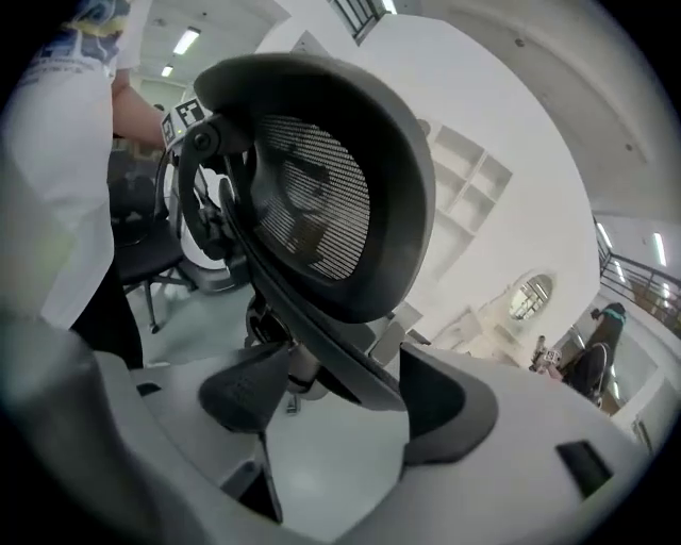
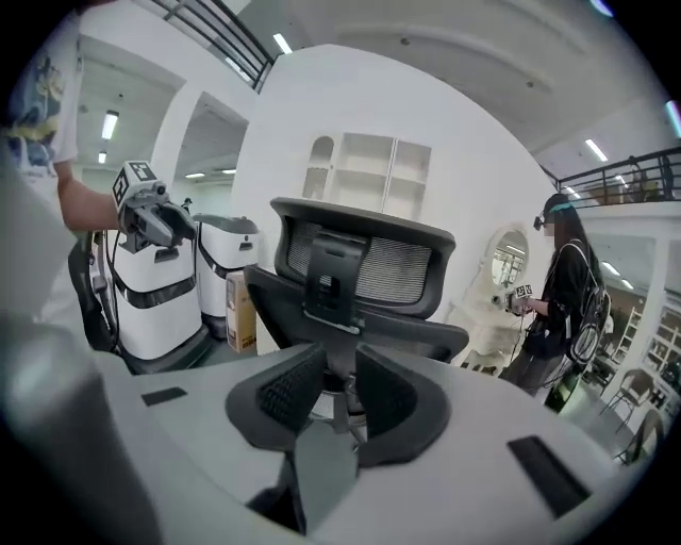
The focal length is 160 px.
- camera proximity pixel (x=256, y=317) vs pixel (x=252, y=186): Pixel (x=256, y=317)
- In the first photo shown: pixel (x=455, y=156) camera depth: 1.05 m
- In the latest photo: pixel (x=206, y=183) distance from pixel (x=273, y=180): 4.43 m
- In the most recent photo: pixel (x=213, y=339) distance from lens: 1.09 m
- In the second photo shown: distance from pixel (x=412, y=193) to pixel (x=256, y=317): 1.59 m
